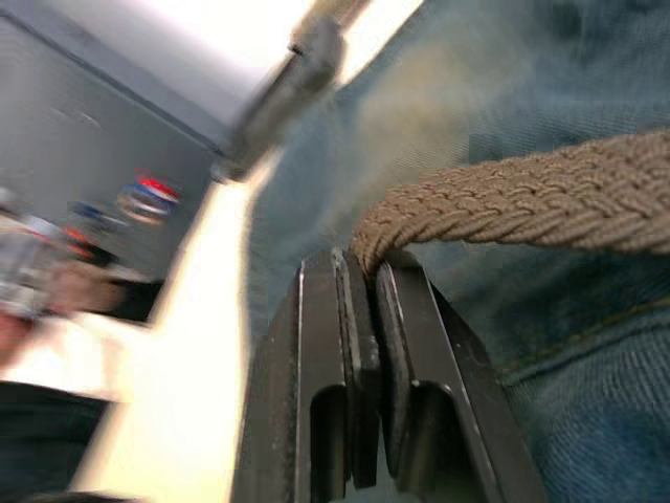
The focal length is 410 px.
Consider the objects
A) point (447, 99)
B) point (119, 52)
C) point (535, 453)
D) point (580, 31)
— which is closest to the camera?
point (535, 453)

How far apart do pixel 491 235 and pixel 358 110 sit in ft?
0.781

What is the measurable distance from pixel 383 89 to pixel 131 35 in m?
0.747

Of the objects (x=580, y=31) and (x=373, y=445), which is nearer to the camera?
(x=373, y=445)

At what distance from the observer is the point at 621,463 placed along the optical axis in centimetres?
7.1

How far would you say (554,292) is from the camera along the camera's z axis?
97 mm

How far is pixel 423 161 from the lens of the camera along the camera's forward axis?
7.52 inches

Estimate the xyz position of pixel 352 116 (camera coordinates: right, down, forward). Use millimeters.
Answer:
(13, -91, 288)

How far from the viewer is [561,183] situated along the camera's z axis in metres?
0.065

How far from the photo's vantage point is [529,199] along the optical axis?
66mm

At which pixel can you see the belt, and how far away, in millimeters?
(503, 204), 67 millimeters

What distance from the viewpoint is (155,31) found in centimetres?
78.4

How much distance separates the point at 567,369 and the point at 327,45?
15.52 inches

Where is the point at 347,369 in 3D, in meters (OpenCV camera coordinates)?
(0.002, 0.018, 0.060)

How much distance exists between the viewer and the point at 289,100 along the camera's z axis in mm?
439

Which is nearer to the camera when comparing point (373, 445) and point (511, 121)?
point (373, 445)

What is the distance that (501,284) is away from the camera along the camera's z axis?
111 millimetres
